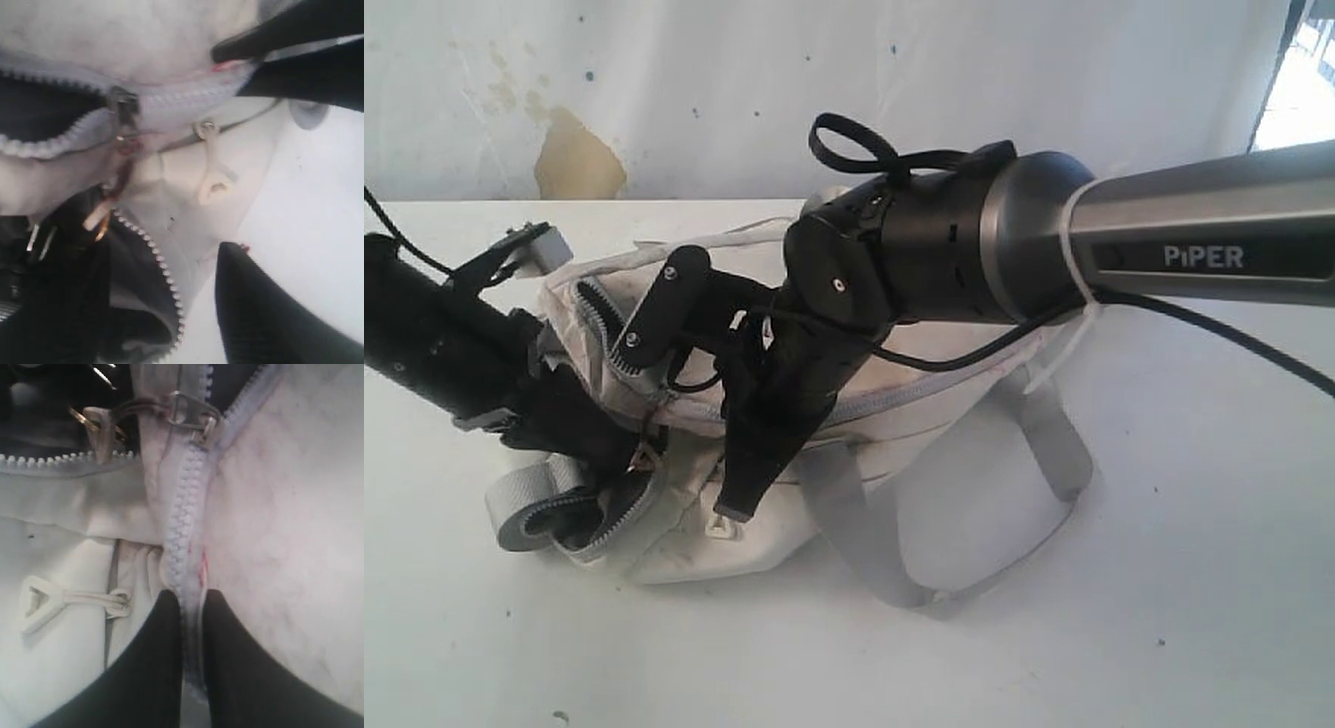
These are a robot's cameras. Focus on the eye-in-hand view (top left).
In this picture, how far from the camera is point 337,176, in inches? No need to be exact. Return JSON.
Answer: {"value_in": 13}
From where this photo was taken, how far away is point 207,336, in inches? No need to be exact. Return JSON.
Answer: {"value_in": 9}
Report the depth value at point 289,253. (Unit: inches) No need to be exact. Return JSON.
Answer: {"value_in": 11}
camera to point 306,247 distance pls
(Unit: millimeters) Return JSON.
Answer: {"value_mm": 290}
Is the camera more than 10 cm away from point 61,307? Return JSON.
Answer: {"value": false}
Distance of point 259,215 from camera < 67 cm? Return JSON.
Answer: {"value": true}
